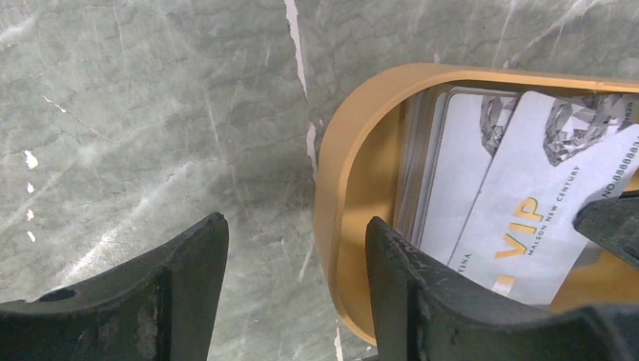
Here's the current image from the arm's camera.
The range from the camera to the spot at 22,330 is 44 millimeters.
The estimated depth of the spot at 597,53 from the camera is 174 millimeters.
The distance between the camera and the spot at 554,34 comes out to 167 millimeters.
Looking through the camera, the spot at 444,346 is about 61 millimeters away.
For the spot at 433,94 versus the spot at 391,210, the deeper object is the spot at 391,210.
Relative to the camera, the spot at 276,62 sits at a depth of 149 millimeters.
